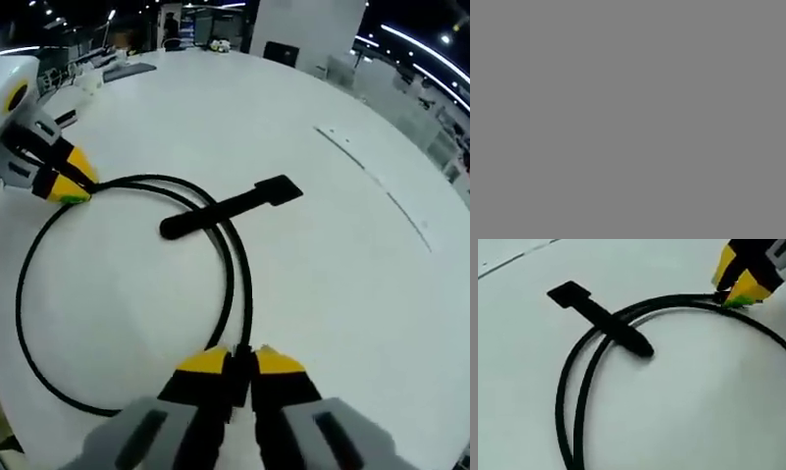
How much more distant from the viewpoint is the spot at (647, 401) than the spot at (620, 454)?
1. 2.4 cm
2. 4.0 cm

1

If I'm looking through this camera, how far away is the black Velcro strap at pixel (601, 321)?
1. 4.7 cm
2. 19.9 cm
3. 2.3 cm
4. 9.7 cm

2

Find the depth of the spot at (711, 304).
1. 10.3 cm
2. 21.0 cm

2

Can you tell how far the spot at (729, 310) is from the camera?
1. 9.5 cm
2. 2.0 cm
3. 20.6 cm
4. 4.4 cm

3

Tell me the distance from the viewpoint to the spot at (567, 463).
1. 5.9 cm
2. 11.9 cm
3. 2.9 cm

2

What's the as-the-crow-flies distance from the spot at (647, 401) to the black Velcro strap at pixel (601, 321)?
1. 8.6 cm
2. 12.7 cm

1

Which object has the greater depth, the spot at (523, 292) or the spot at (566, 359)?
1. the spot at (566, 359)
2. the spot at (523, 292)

2

